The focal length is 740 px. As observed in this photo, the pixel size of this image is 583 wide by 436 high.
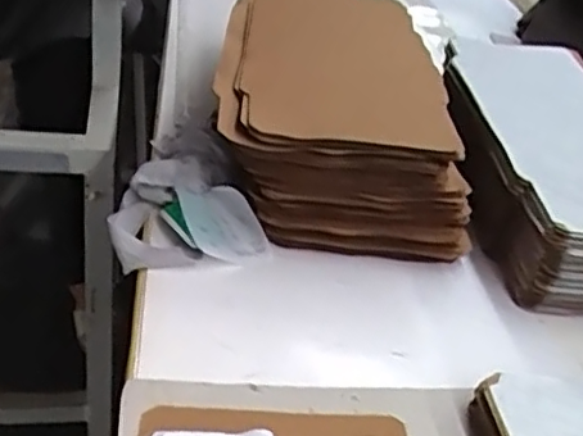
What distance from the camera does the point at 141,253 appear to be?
0.579 meters

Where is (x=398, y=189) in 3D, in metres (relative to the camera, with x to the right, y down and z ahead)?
(0.088, -0.024, 0.605)

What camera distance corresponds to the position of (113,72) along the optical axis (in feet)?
3.412

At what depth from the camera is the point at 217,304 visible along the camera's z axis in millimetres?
566

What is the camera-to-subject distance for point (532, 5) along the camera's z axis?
46.96 inches

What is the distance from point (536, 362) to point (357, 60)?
39.1 cm

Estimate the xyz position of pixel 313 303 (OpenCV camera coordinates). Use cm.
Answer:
(1.8, 6.8, 58.8)

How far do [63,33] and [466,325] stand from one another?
0.751 meters

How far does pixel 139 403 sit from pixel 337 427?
0.128 meters

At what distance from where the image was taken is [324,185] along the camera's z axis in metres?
0.596

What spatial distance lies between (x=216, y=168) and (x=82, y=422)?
68.2 cm

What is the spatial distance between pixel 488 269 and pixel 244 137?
0.835 ft

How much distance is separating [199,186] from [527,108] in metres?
0.449

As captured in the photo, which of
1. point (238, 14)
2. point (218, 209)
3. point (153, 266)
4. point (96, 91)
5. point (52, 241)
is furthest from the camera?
point (52, 241)

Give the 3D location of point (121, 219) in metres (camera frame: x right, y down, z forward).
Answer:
(-0.140, 0.002, 0.614)

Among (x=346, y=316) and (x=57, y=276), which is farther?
(x=57, y=276)

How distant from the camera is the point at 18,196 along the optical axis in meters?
1.362

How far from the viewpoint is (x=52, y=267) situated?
1359 millimetres

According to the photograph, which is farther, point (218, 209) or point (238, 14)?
point (238, 14)

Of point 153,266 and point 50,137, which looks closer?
point 153,266

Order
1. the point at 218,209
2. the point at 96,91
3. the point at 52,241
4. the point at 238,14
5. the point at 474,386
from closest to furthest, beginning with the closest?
the point at 474,386
the point at 218,209
the point at 238,14
the point at 96,91
the point at 52,241

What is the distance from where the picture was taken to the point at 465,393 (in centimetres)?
52.6

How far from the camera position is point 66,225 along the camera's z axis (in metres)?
1.326
